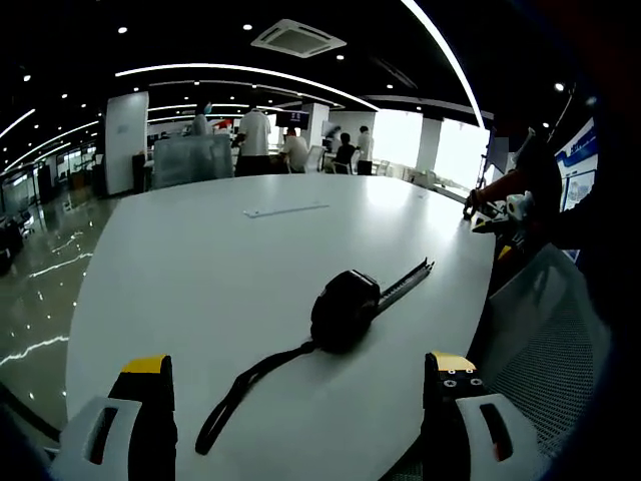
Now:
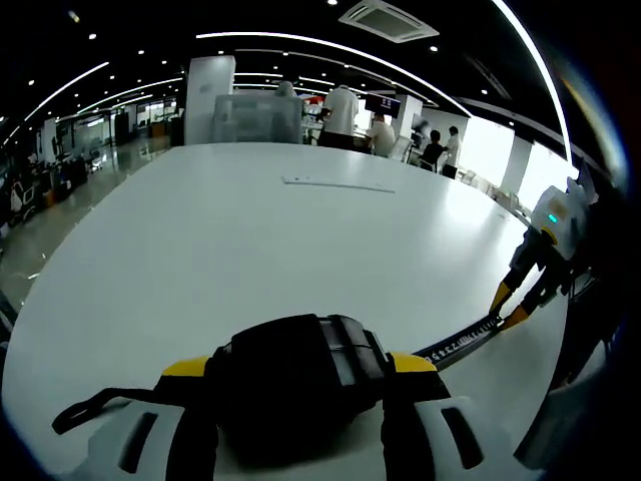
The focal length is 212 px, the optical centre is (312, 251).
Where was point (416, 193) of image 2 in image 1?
[345, 202]
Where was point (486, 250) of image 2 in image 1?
[408, 228]
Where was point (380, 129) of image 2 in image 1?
[293, 143]
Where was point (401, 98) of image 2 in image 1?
[308, 108]
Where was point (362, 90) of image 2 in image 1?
[269, 106]
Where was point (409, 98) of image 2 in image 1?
[315, 106]
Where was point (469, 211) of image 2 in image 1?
[391, 200]
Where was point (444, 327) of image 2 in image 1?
[393, 277]
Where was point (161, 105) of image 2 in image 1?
[79, 153]
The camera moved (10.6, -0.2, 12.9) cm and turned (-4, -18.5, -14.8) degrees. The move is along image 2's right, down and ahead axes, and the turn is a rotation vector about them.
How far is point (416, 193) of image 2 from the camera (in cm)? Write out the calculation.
Same point in image 1: (345, 202)
Lens distortion: too large to triangulate
Estimated depth ~ 50.3 cm
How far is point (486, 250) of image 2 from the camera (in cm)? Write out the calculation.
Same point in image 1: (408, 228)
Lens distortion: too large to triangulate
Estimated depth ~ 33.1 cm
